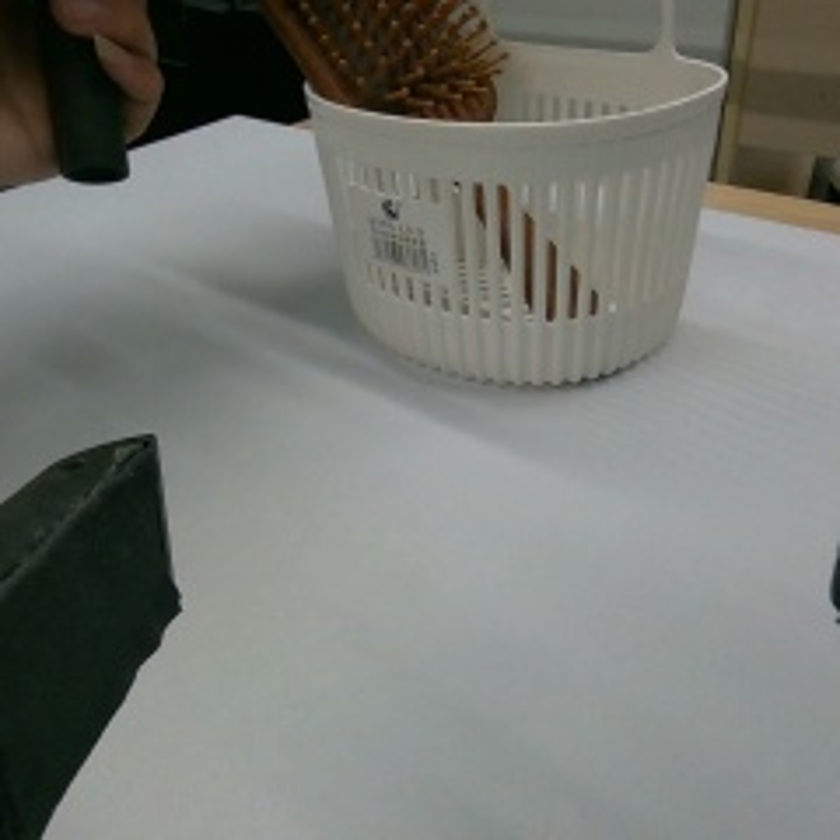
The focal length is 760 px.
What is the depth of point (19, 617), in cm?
6.3
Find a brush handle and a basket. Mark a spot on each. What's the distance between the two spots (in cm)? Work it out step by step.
Brush handle: pixel (85, 110), depth ≈ 26.6 cm
Basket: pixel (512, 218), depth ≈ 25.0 cm
Gap in the image plane ≈ 15.5 cm
Depth gap = 26.6 − 25.0 = 1.6 cm
Distance = √(gap in the image plane² + depth gap²) = √(15.5² + 1.6²) = 15.6 cm
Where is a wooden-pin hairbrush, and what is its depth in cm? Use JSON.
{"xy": [393, 57], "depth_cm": 29.5}
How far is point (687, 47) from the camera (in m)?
1.365
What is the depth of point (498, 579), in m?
0.217
